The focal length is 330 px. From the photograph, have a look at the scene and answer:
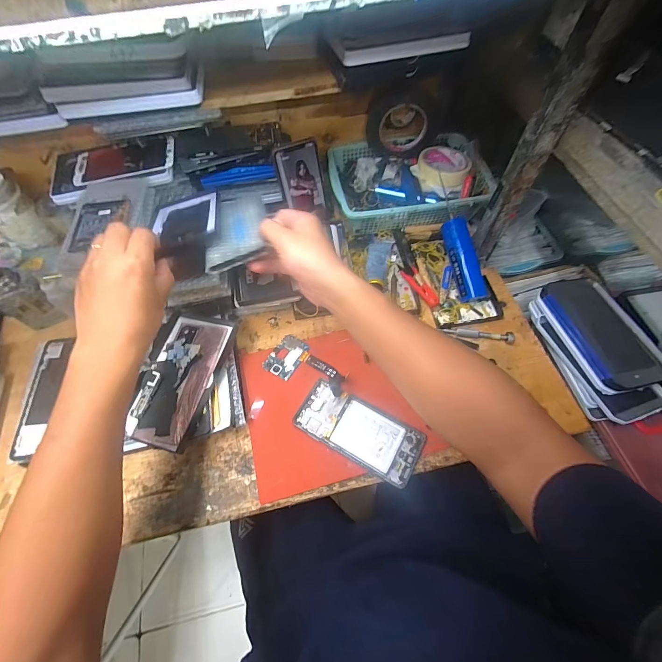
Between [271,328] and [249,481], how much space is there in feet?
0.723

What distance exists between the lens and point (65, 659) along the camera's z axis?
8.91 inches

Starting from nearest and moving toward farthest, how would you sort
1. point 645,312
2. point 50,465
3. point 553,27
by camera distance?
point 50,465 → point 553,27 → point 645,312

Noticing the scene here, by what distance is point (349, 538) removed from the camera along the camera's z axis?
552mm

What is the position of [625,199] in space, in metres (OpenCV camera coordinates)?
(0.291, -0.130, 0.324)

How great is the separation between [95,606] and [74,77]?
559mm

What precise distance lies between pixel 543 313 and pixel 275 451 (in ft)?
1.444

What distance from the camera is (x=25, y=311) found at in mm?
509

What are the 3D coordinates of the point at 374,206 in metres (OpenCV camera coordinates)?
(0.080, -0.231, 0.608)

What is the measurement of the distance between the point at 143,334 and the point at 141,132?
1.071 feet

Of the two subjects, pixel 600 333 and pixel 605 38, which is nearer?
pixel 605 38

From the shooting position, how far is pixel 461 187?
562 mm

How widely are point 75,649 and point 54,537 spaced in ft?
0.255

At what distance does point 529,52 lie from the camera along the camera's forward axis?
0.433 meters

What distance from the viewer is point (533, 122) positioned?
0.376 m

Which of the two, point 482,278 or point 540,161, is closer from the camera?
point 540,161

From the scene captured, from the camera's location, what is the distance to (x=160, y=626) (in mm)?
866

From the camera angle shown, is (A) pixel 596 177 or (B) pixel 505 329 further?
(B) pixel 505 329

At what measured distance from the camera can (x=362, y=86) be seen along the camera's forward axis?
540mm

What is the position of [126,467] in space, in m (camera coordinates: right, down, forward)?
(-0.262, 0.175, 0.421)

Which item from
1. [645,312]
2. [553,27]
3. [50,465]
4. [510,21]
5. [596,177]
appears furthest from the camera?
[645,312]

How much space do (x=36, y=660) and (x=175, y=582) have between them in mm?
876

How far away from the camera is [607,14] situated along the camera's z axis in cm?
28.1
